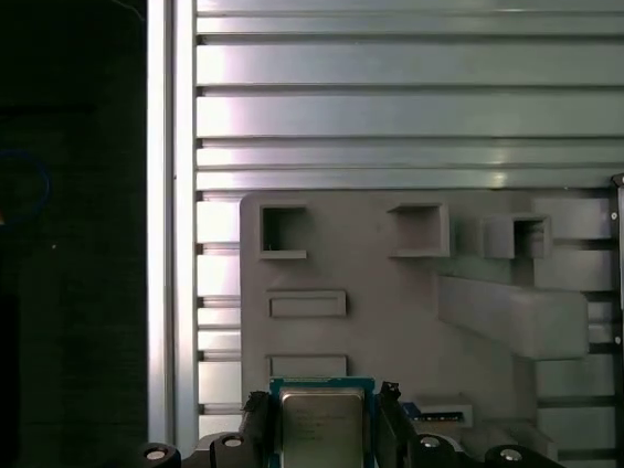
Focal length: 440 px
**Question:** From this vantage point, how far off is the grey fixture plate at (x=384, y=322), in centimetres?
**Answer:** The camera is 32.3 cm from the grey fixture plate at (x=384, y=322).

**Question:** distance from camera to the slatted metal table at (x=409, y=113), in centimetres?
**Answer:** 33.8 cm.

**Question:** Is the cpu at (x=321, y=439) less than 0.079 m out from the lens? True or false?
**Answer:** false

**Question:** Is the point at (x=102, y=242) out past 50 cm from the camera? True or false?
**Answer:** true

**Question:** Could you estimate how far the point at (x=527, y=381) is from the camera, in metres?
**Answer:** Its depth is about 0.328 m.

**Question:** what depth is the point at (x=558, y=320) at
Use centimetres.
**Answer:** I'd estimate 18.7 cm.

